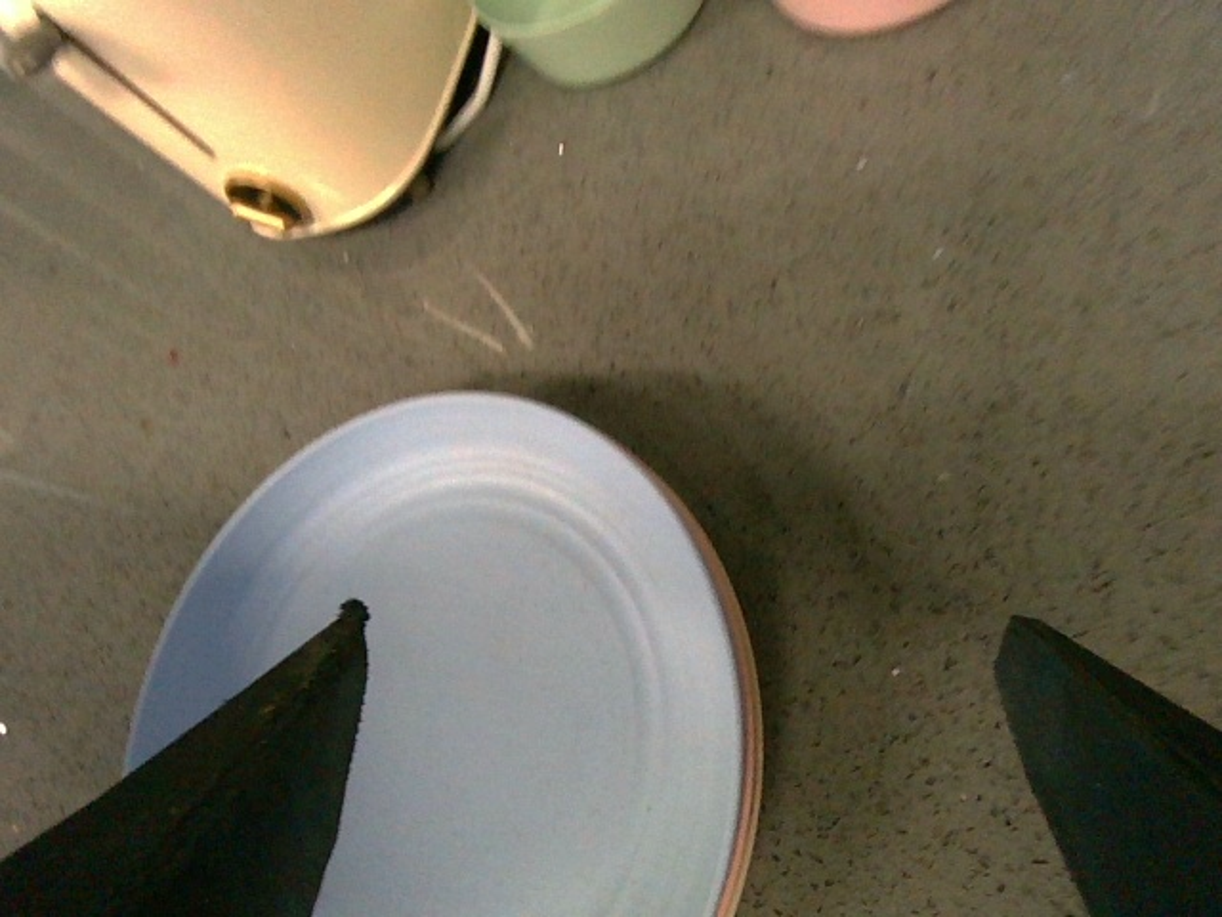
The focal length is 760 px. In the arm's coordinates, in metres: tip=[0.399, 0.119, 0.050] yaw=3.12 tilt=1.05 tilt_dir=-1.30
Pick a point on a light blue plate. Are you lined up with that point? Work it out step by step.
Light blue plate: at (554, 740)
Where the gripper would land if lowered vertically: (856, 746)
Error right in the picture ≈ -0.088 m
Error up in the picture ≈ 0.002 m
Picture right, in the arm's axes = (cos(yaw), sin(yaw)) = (cos(3.12), sin(3.12)) = (-1.000, 0.022)
Picture up, in the arm's axes = (-sin(yaw), cos(yaw)) = (-0.022, -1.000)
Move = error right × picture right + error up × picture up = -0.088 × (-1.000, 0.022) + 0.002 × (-0.022, -1.000) = (0.088, -0.004) m
New position = tip + move = (0.399, 0.119) + (0.088, -0.004) = (0.487, 0.115) m
Distance to move = √(0.088² + (-0.004)²) = 0.088 m
Lined up (within 0.02 m)? 0.088 ≥ 0.02, so no
